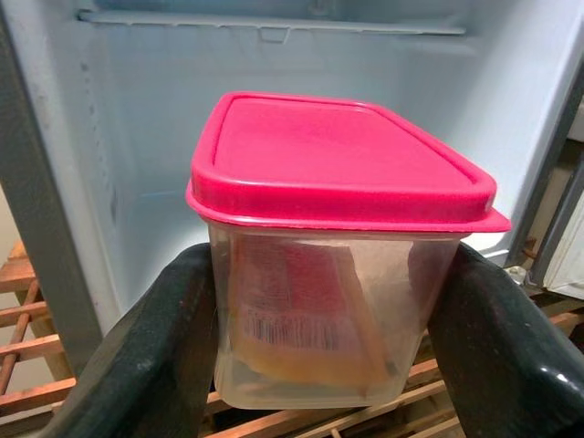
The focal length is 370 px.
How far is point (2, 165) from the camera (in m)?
0.16
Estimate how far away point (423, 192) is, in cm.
6.7
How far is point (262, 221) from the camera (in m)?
0.07
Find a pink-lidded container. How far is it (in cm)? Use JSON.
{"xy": [338, 209], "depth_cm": 6.7}
